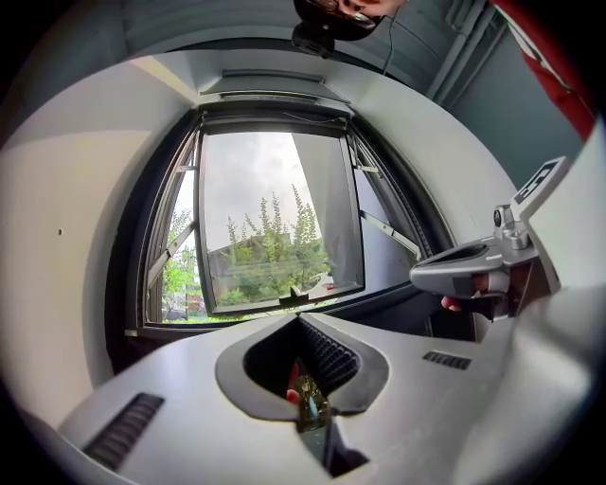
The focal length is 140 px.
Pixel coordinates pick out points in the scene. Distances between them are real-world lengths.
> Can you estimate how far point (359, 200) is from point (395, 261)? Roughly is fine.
32cm.
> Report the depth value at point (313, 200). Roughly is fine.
61cm.
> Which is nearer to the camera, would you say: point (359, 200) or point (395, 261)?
Point (395, 261).
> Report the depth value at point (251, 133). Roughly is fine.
53cm.
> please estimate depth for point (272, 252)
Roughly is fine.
56cm.
